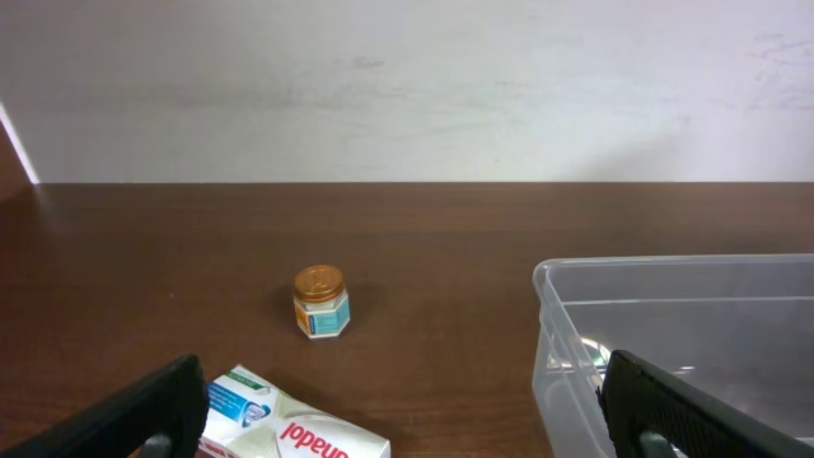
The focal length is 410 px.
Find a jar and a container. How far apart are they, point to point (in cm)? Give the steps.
Jar: pixel (321, 294), depth ~ 32.3 cm
Container: pixel (710, 313), depth ~ 28.8 cm
Difference across the image ~ 28.1 cm
Depth difference = 32.3 - 28.8 = 3.5 cm
Distance = sqrt(difference across the image**2 + depth difference**2) = sqrt(28.1**2 + 3.5**2) = 28.3 cm
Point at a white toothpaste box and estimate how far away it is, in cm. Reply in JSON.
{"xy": [263, 425], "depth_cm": 23.8}
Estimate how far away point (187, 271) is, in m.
0.428
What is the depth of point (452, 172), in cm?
62.6
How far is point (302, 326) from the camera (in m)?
0.343
